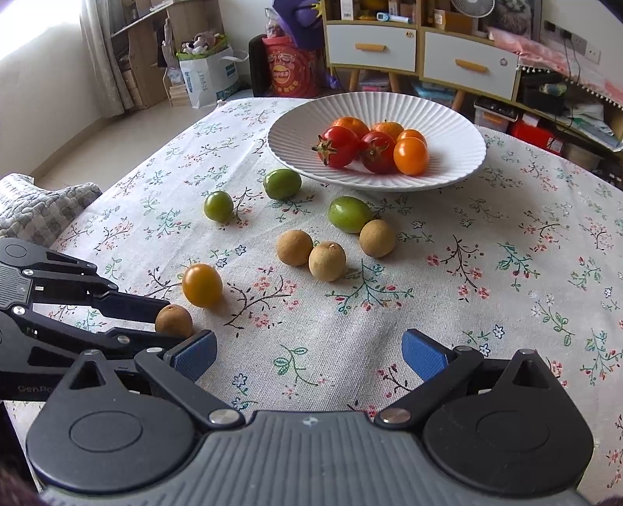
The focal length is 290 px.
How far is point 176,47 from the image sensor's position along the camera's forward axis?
1.153m

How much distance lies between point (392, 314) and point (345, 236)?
0.243 ft

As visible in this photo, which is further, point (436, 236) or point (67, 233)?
point (67, 233)

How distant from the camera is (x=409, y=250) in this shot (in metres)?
0.201

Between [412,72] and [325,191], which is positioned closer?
[325,191]

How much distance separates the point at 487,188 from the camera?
24.1cm

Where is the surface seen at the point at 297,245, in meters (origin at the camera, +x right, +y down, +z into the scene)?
(-0.008, -0.013, 0.193)

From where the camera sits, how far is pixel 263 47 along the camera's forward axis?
1068 millimetres

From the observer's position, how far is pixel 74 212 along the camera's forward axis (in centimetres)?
30.0

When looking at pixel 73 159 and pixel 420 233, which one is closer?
pixel 420 233

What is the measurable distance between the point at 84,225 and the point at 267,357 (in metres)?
0.306

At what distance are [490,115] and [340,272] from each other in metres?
1.132

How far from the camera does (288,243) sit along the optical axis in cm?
19.5

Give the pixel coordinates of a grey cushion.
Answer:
(35,206)

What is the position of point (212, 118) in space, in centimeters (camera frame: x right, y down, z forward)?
(-16.0, -24.1, 41.7)

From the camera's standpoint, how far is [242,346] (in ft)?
0.564

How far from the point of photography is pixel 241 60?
1190 mm
